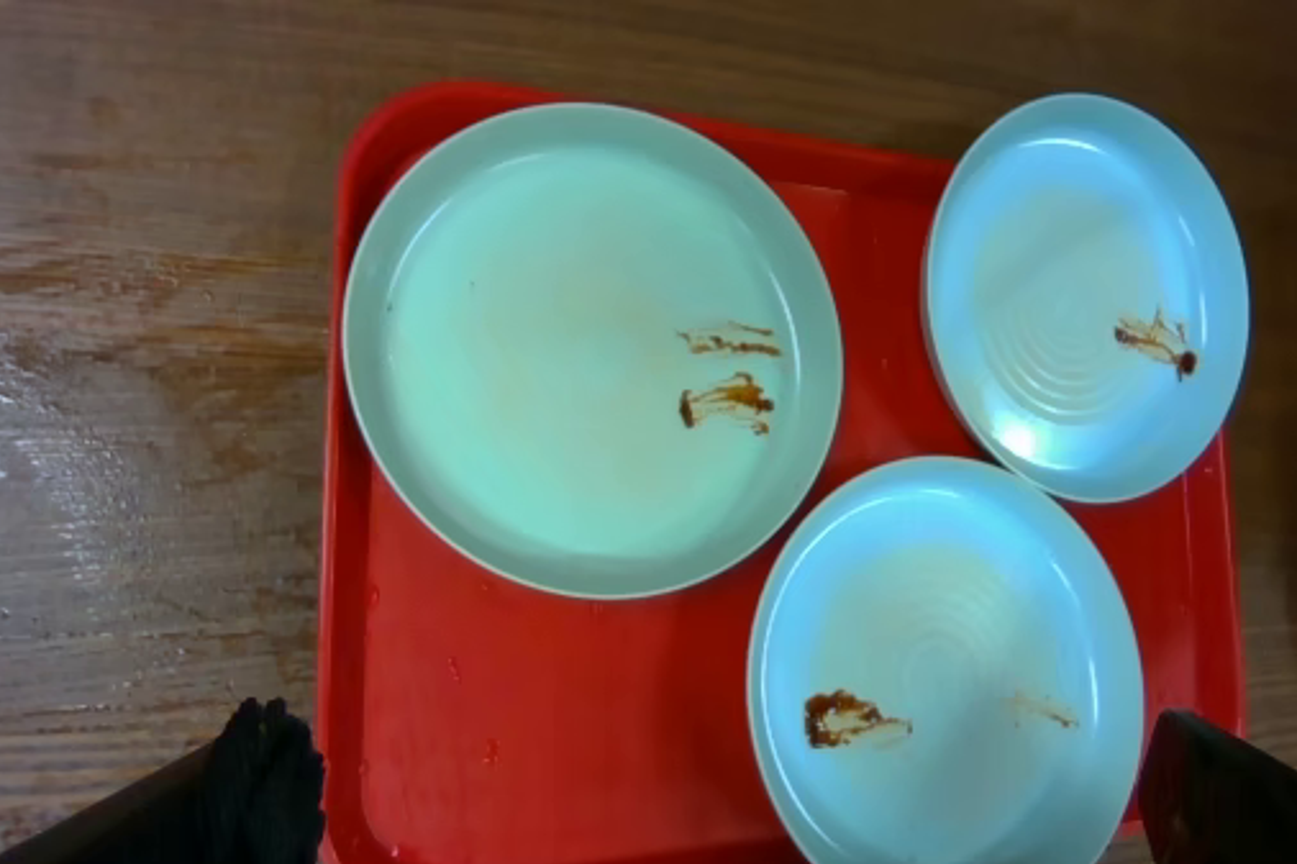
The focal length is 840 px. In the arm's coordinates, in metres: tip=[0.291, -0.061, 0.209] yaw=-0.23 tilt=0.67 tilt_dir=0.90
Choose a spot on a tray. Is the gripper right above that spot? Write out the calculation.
Tray: at (542, 796)
Where the gripper would land: (523, 636)
Error right in the picture ≈ 0.009 m
Error up in the picture ≈ -0.055 m
Picture right, in the arm's axes = (cos(yaw), sin(yaw)) = (cos(-0.23), sin(-0.23)) = (0.974, -0.228)
Picture up, in the arm's axes = (-sin(yaw), cos(yaw)) = (0.228, 0.974)
Move = error right × picture right + error up × picture up = 0.009 × (0.974, -0.228) + (-0.055) × (0.228, 0.974) = (-0.004, -0.056) m
New position = tip + move = (0.291, -0.061) + (-0.004, -0.056) = (0.287, -0.117) m
Distance to move = √((-0.004)² + (-0.056)²) = 0.056 m
Lined up (within 0.02 m)? 0.056 ≥ 0.02, so no
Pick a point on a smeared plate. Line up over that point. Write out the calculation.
Smeared plate: at (1082, 306)
Where the gripper would land: (523, 636)
Error right in the picture ≈ 0.254 m
Error up in the picture ≈ 0.152 m
Picture right, in the arm's axes = (cos(yaw), sin(yaw)) = (cos(-0.23), sin(-0.23)) = (0.974, -0.228)
Picture up, in the arm's axes = (-sin(yaw), cos(yaw)) = (0.228, 0.974)
Move = error right × picture right + error up × picture up = 0.254 × (0.974, -0.228) + 0.152 × (0.228, 0.974) = (0.282, 0.090) m
New position = tip + move = (0.291, -0.061) + (0.282, 0.090) = (0.573, 0.029) m
Distance to move = √(0.282² + 0.090²) = 0.296 m
Lined up to begin with (within 0.02 m)? 0.296 ≥ 0.02, so no
